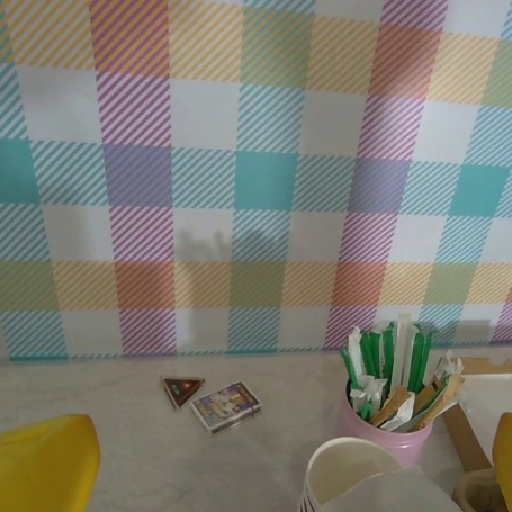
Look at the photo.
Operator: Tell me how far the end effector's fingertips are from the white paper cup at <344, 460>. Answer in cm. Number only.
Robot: 35.3
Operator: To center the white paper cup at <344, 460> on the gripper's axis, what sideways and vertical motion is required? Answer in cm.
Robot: right by 4.9 and down by 26.7
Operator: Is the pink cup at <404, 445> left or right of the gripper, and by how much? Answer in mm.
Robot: right by 116
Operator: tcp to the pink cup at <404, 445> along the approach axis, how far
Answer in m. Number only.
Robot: 0.260
